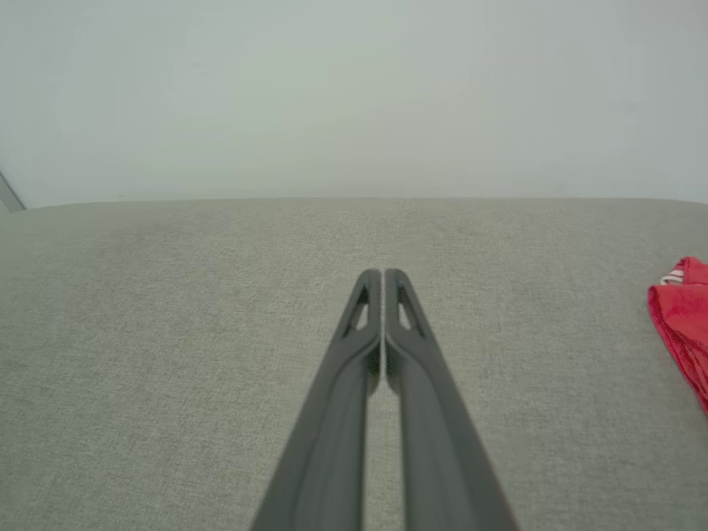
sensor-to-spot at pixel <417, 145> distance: 24.1 in.
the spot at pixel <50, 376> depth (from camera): 12.0 in.
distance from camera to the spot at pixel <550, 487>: 7.9 in.
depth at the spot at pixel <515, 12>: 18.9 in.
